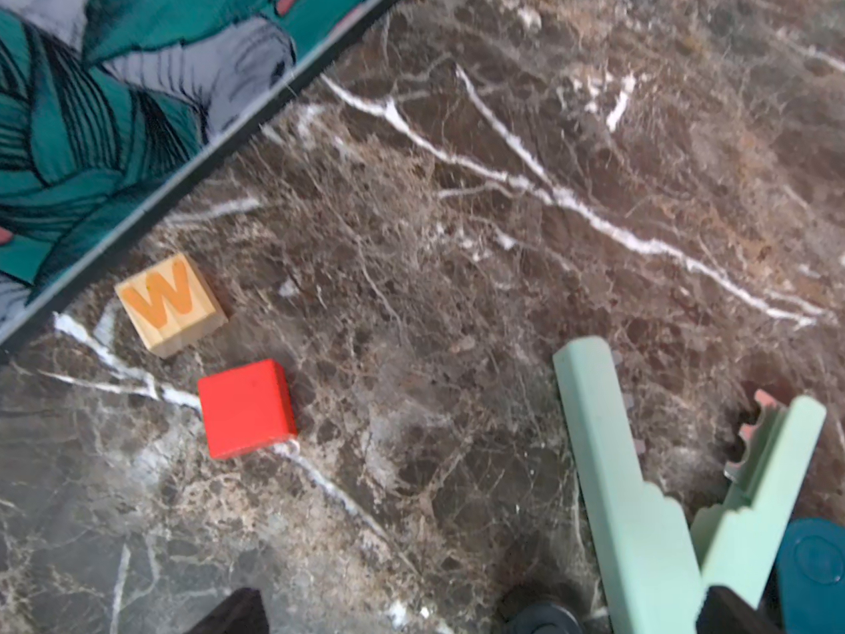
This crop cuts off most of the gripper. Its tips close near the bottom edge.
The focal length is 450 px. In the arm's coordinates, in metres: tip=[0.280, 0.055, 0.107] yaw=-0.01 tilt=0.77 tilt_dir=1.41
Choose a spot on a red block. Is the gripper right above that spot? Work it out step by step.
Red block: at (247, 411)
Spot straight below the gripper: (446, 555)
Offset right in the image ≈ -0.080 m
Offset up in the image ≈ 0.052 m
Image right, in the arm's axes = (cos(yaw), sin(yaw)) = (cos(-0.01), sin(-0.01)) = (1.000, -0.010)
Image up, in the arm's axes = (-sin(yaw), cos(yaw)) = (0.010, 1.000)
Move = offset right · image right + offset up · image up = -0.080 · (1.000, -0.010) + 0.052 · (0.010, 1.000) = (-0.079, 0.053) m
Target = tip + move = (0.280, 0.055) + (-0.079, 0.053) = (0.201, 0.108) m
Distance to move = √((-0.079)² + 0.053²) = 0.095 m
Lined up (within 0.02 m)? 0.095 ≥ 0.02, so no
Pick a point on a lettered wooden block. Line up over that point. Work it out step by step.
Lettered wooden block: at (167, 299)
Spot straight below the gripper: (446, 555)
Offset right in the image ≈ -0.117 m
Offset up in the image ≈ 0.094 m
Image right, in the arm's axes = (cos(yaw), sin(yaw)) = (cos(-0.01), sin(-0.01)) = (1.000, -0.010)
Image up, in the arm's axes = (-sin(yaw), cos(yaw)) = (0.010, 1.000)
Move = offset right · image right + offset up · image up = -0.117 · (1.000, -0.010) + 0.094 · (0.010, 1.000) = (-0.116, 0.095) m
Target = tip + move = (0.280, 0.055) + (-0.116, 0.095) = (0.164, 0.150) m
Distance to move = √((-0.116)² + 0.095²) = 0.150 m
Already lined up (within 0.02 m)? 0.150 ≥ 0.02, so no
